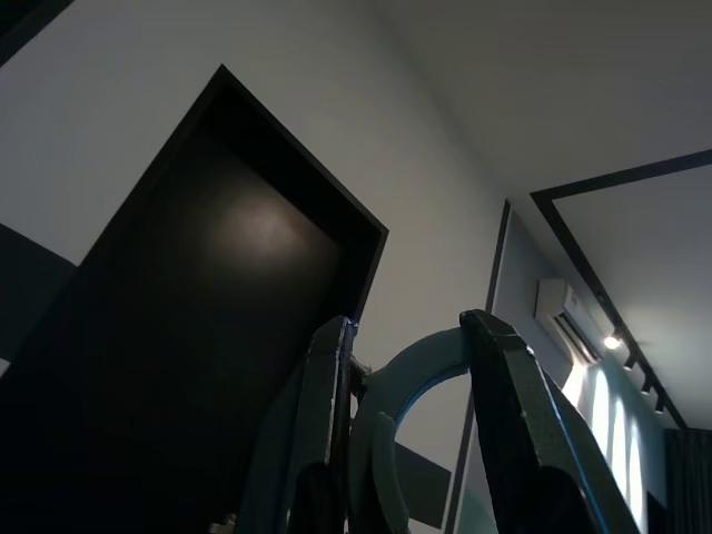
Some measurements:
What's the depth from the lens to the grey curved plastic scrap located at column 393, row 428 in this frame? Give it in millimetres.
I'd estimate 88mm.
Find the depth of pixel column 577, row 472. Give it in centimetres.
Pixel column 577, row 472 sits about 6.3cm away.
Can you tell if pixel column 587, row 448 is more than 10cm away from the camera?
No
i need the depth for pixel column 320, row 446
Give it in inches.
Approximately 2.7in.
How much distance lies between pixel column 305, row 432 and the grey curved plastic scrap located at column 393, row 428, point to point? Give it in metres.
About 0.024m.
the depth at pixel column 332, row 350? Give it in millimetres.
Depth: 90mm.
